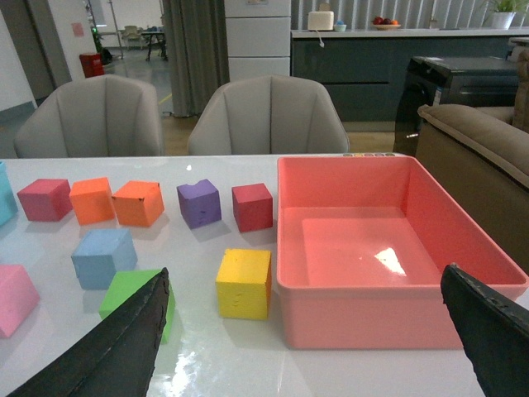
Q1. How far do I shift left or right to line up with the pink bin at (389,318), in centimeters?
A1. In the left-right direction, the pink bin is displaced from the claw by 12.0 cm to the right.

Q2. what is distance of the yellow block to the camera
Measure in centimeters.
A2. Seen from the camera, the yellow block lies at a depth of 37.8 cm.

Q3. Across and up/down, how far is the yellow block from where the TCP is pointing, in centimeters?
A3. To face the yellow block head-on, the hand should translate 3.3 cm to the left and 20.0 cm down.

